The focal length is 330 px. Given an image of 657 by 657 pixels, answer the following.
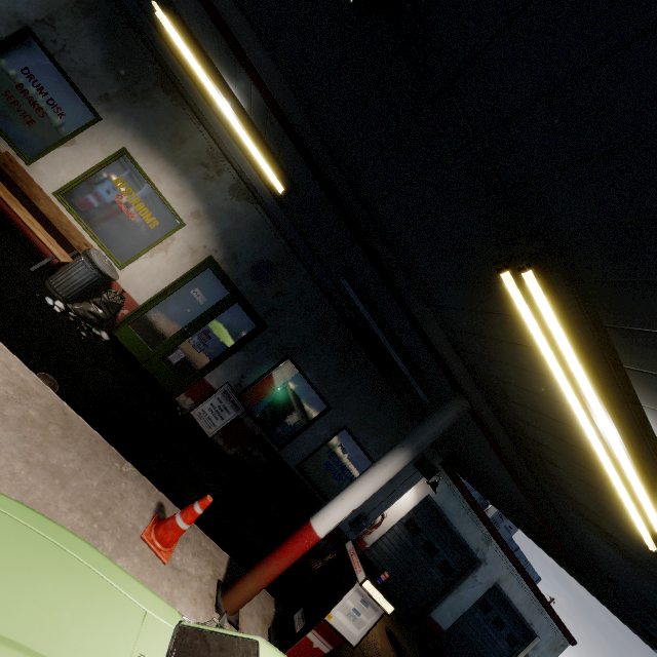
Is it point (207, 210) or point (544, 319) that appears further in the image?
point (207, 210)

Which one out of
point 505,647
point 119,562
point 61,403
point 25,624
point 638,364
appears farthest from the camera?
point 505,647

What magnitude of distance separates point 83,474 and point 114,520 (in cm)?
58

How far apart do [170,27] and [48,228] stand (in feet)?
13.7

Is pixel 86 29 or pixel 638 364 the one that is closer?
pixel 638 364

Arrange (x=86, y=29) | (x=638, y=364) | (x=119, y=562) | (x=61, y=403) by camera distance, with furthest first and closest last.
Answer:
(x=86, y=29), (x=61, y=403), (x=119, y=562), (x=638, y=364)

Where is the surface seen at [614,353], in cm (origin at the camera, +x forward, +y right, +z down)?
(205, 179, 16)

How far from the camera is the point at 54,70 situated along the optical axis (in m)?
5.93

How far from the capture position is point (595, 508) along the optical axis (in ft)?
12.2

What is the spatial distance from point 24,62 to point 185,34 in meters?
3.68

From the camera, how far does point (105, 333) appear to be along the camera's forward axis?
21.0 ft

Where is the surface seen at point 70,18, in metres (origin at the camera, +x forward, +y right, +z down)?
(5.84, -4.59, -5.51)

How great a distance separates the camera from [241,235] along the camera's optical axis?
23.0ft

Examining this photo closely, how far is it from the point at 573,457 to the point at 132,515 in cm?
476

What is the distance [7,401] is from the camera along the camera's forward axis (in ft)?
10.7

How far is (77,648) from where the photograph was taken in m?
1.65

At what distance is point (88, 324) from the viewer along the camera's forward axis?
20.0 ft

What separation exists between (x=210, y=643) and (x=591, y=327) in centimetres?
315

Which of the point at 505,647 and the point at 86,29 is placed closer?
the point at 86,29

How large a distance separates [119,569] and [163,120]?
23.9ft

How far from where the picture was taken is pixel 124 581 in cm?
212

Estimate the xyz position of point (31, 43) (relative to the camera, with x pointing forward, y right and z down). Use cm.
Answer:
(580, -525, -503)

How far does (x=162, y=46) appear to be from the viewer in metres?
6.06
